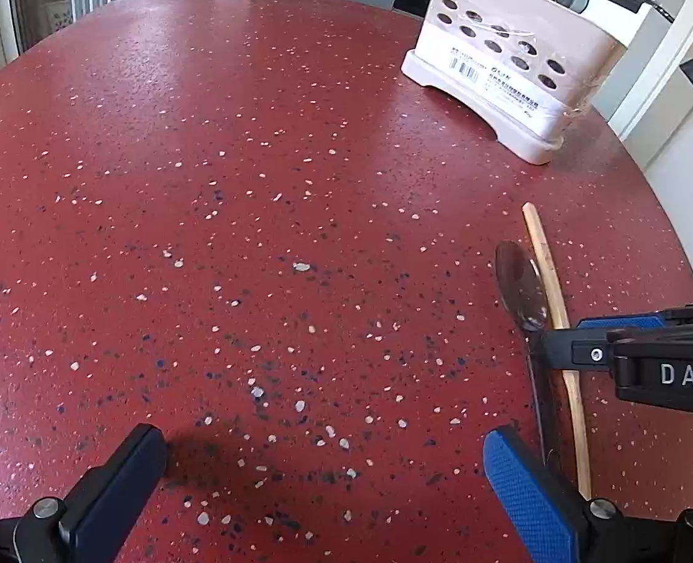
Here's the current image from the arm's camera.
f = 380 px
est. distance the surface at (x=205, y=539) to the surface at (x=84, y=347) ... 3.1 in.
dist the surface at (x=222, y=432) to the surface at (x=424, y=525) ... 3.0 in.
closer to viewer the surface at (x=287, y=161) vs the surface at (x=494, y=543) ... The surface at (x=494, y=543).
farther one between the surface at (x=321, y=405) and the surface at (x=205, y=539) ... The surface at (x=321, y=405).
